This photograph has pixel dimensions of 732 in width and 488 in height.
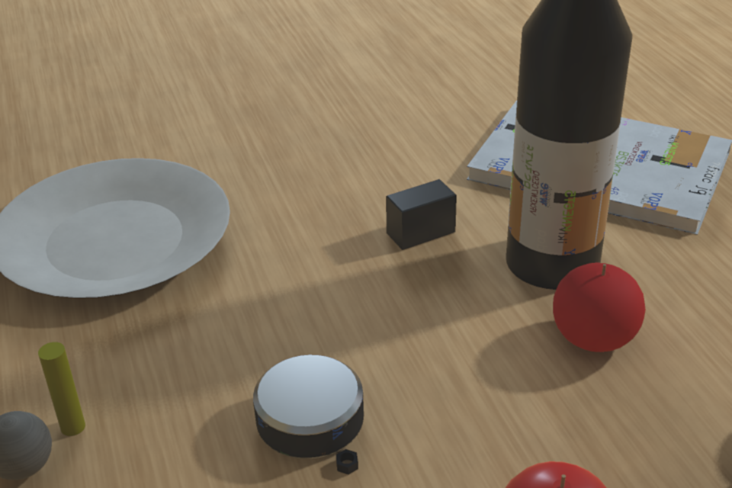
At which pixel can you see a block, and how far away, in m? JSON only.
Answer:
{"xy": [421, 213], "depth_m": 0.969}

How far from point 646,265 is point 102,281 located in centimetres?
50.6

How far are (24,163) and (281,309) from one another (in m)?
0.395

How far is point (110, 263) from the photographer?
974mm

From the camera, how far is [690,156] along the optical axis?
42.25 inches

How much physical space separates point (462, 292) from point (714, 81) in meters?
0.512

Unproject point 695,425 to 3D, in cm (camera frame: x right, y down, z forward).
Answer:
(25.6, 14.1, 79.5)

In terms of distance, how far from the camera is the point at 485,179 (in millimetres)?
1071

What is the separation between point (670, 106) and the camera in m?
1.193

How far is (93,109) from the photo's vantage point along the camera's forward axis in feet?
4.012

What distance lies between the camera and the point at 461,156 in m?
1.117

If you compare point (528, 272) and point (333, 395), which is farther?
point (528, 272)

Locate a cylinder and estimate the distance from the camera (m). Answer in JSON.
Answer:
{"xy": [62, 388], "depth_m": 0.773}

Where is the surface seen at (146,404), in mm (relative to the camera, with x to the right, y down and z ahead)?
(-178, 130, 829)

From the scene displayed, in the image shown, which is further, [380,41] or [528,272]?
[380,41]

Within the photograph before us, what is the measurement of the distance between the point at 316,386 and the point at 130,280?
0.819 ft

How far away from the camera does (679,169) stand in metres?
1.054

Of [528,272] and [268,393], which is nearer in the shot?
[268,393]

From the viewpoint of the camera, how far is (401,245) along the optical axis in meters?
0.981
